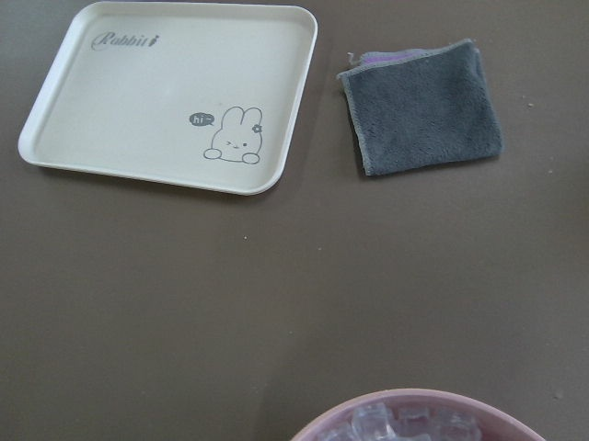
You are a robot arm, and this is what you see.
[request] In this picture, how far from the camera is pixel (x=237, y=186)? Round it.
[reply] roughly 41 centimeters
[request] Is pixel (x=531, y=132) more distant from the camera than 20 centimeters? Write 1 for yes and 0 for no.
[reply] 1
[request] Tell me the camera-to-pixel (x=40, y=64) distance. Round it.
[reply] roughly 52 centimeters
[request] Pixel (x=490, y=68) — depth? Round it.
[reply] roughly 41 centimeters
